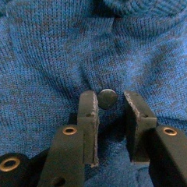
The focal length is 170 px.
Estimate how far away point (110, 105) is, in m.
0.098
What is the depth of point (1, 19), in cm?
8.9
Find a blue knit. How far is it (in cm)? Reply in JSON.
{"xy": [26, 58], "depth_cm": 9.2}
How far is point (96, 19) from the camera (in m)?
0.094
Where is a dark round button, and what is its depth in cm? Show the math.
Location: (107, 98)
Opposite edges: (107, 89), (107, 109)
Span in the image = 109 - 89 = 20 px
Real span ≈ 1.2 cm
Depth = focal length * real span / span in the image = 170 * 1.2 / 20 = 10.2 cm
